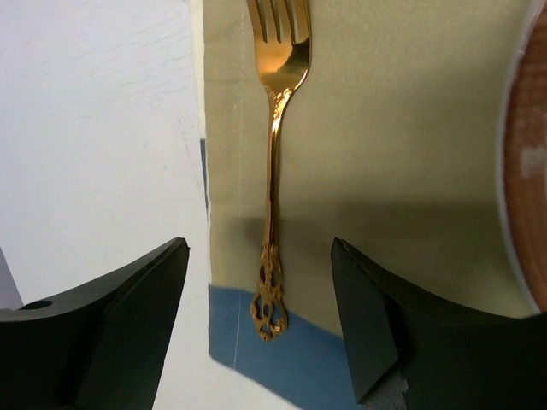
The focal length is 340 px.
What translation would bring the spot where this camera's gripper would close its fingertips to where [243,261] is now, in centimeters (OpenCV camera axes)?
(-1.1, 1.3, 4.0)

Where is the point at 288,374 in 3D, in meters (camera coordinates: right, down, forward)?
(0.009, 0.099, 0.201)

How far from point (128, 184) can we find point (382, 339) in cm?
19.9

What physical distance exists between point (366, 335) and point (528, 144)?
0.079 metres

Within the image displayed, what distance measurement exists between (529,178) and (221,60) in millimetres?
132

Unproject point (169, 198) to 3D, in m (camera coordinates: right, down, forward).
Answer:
(-0.066, -0.007, 0.211)

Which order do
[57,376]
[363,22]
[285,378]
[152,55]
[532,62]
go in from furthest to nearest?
[285,378], [152,55], [363,22], [532,62], [57,376]

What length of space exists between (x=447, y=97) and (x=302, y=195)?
7.0 cm

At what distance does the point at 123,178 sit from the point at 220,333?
4.92 inches

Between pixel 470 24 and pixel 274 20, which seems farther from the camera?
pixel 274 20

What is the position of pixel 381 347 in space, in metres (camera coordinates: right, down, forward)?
(0.028, 0.035, 0.086)

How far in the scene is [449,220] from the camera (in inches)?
4.90

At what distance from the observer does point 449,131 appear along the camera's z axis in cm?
11.6

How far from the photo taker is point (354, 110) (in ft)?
0.429

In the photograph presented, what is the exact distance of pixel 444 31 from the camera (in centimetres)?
10.8

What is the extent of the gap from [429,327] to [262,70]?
123 millimetres

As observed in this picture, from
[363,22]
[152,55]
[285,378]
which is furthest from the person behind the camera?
[285,378]

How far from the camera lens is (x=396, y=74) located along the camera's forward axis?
11.9cm

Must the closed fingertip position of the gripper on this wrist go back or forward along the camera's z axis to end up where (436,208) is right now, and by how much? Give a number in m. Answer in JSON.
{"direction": "back", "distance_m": 0.024}

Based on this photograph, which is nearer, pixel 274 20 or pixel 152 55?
pixel 274 20

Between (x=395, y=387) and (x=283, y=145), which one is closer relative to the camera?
(x=395, y=387)

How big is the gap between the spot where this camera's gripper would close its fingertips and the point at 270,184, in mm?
31

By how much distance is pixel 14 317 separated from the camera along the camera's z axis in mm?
60

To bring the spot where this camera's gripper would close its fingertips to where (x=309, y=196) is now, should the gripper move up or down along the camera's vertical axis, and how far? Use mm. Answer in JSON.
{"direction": "up", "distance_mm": 23}

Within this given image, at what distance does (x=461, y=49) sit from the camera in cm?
10.6

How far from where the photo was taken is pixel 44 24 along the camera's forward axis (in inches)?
8.78

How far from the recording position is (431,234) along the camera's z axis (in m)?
0.129
